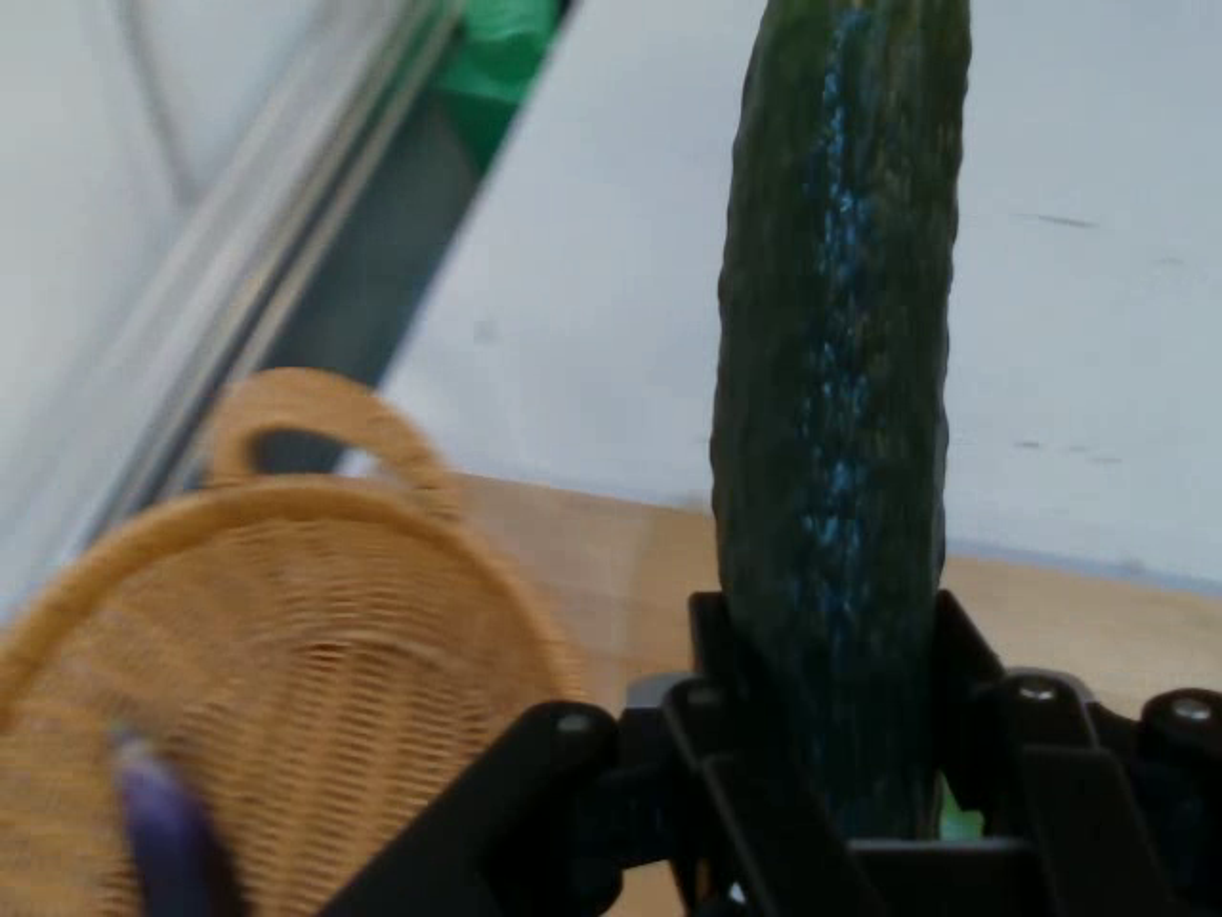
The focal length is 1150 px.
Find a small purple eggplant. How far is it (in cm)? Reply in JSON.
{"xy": [184, 868], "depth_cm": 45.8}
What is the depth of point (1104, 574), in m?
0.479
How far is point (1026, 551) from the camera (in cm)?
49.0
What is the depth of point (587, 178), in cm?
62.9
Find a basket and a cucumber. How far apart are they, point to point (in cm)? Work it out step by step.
Basket: pixel (316, 640), depth: about 50.5 cm
Cucumber: pixel (829, 419), depth: about 15.2 cm
Offset in the image plane: about 17.9 cm
Depth offset = 50.5 - 15.2 = 35.3 cm
Straight-line distance = sqrt(offset in the image plane^2 + depth offset^2) = sqrt(17.9^2 + 35.3^2) = 39.6 cm
